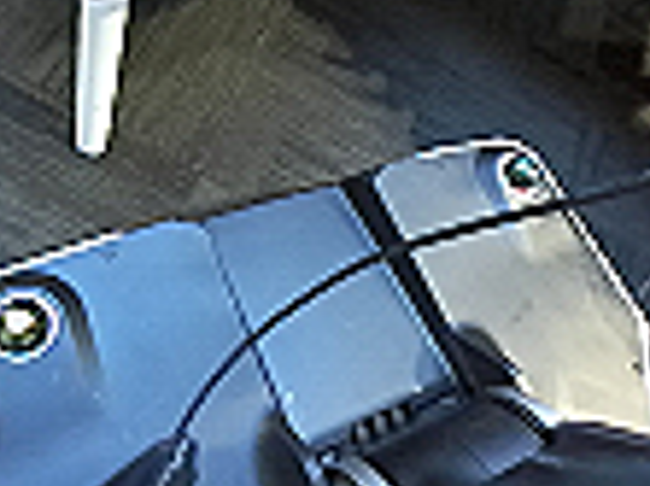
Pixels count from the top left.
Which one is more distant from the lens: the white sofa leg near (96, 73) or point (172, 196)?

Point (172, 196)

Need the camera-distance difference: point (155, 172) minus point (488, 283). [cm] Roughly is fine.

19 cm

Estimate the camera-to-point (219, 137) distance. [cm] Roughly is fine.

84 cm

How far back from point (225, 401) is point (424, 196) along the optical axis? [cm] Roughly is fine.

18 cm

